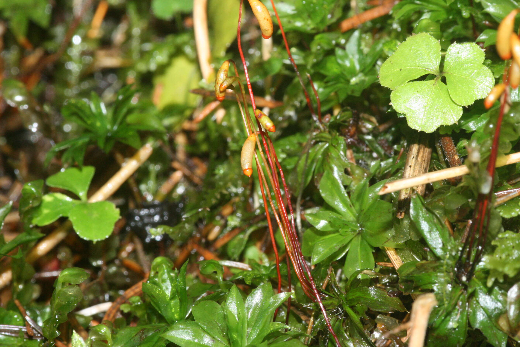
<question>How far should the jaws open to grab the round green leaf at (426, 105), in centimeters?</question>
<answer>1.0 centimeters</answer>
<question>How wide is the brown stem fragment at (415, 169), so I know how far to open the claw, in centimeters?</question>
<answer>0.3 centimeters</answer>
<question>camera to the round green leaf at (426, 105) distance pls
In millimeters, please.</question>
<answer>69 millimeters</answer>
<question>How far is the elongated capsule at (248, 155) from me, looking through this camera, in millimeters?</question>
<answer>66 millimeters</answer>
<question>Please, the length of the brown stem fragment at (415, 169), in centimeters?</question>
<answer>1.3 centimeters</answer>
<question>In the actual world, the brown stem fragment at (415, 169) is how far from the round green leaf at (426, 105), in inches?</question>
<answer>0.4 inches</answer>
